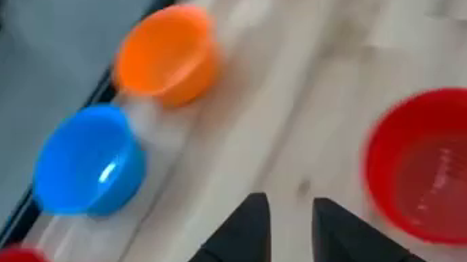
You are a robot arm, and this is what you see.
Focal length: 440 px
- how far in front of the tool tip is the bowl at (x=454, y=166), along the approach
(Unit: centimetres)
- ~21.8 centimetres
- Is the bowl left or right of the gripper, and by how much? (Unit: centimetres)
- 14.6 centimetres right
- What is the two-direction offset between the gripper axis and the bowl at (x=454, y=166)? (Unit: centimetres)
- 14.6 centimetres right; 8.2 centimetres down
